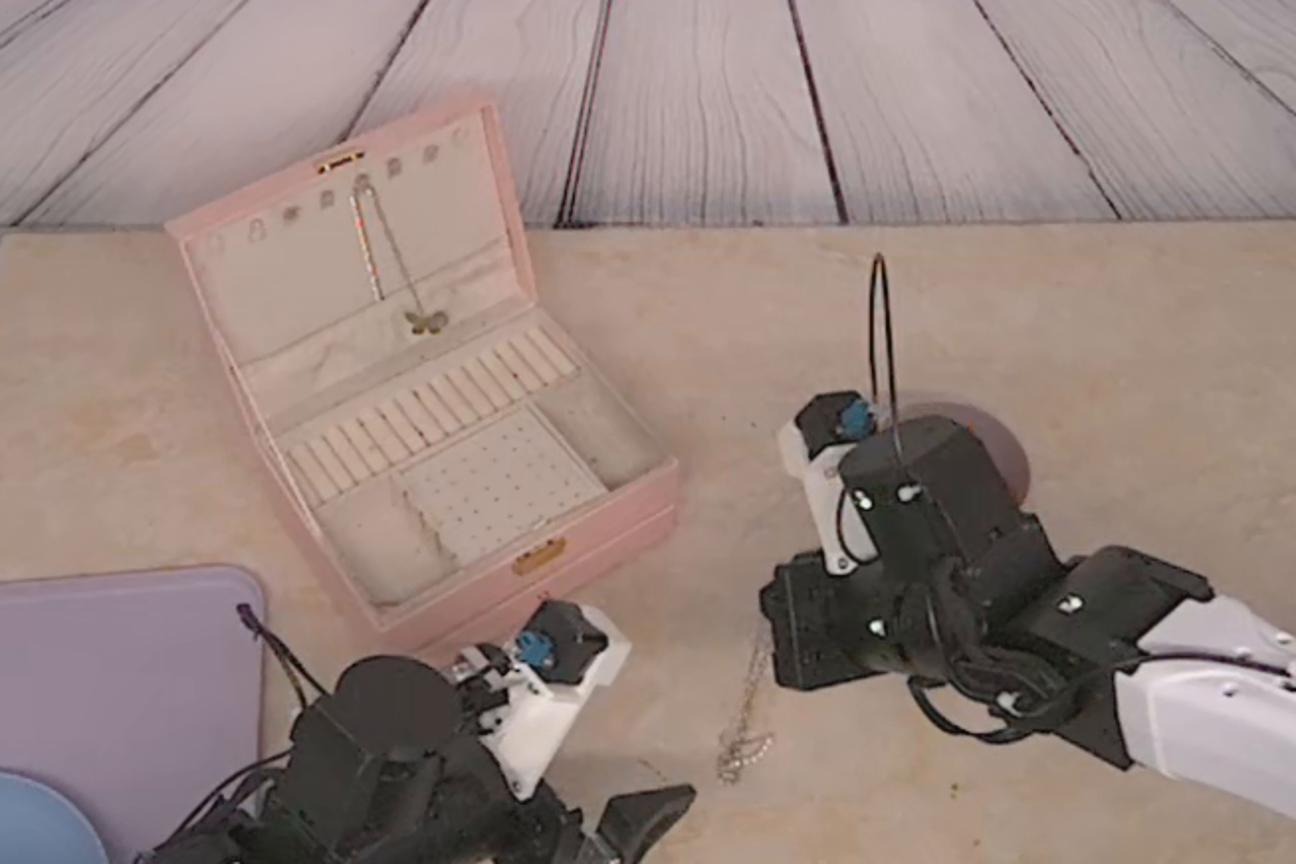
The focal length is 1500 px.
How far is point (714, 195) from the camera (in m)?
1.245
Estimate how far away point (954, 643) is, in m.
0.652
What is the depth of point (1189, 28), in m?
1.123
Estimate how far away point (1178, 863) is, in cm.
89.7
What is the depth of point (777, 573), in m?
0.757
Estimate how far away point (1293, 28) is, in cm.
112.7
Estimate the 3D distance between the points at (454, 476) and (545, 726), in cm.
29.9
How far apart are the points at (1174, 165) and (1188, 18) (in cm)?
14.8
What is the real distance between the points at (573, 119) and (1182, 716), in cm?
73.2
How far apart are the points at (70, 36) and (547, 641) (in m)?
0.675
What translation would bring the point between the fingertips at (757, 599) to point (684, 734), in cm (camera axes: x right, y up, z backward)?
-3.6, -10.0, -8.7
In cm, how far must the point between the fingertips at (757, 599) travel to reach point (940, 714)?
14.7
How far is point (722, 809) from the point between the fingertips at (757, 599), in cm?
15.0
